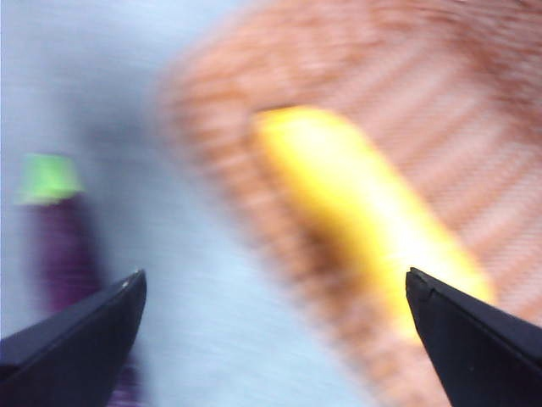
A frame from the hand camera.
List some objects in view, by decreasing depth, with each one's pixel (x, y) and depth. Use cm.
- yellow banana: [331, 171]; 25.9 cm
- purple eggplant: [67, 264]; 22.7 cm

